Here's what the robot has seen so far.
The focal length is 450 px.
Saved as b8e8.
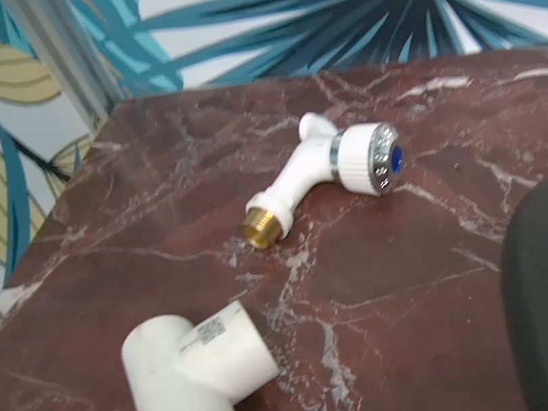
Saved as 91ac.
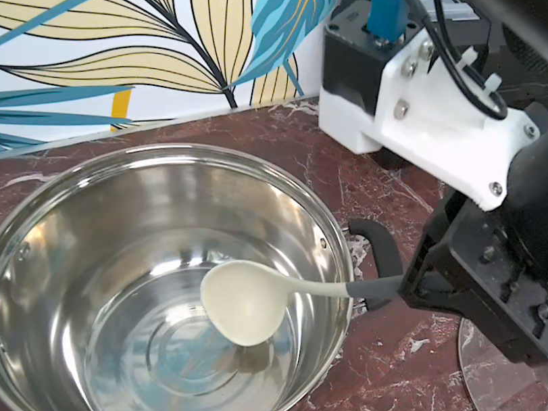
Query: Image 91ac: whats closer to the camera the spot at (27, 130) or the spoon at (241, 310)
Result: the spoon at (241, 310)
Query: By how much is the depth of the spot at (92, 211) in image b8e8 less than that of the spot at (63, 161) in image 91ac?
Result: 9.5 inches
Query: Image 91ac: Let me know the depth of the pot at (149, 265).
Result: 18.1 inches
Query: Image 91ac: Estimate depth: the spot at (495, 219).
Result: 6.5 inches
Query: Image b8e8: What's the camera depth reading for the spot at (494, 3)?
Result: 14.5 inches
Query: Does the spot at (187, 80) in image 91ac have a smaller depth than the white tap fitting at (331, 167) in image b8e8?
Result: no
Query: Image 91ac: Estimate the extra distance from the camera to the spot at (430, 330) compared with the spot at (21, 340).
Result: 4.6 inches
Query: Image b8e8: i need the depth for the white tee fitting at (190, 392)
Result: 7.3 inches
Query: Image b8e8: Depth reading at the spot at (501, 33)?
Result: 15.0 inches
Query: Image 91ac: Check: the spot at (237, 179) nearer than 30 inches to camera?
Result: yes
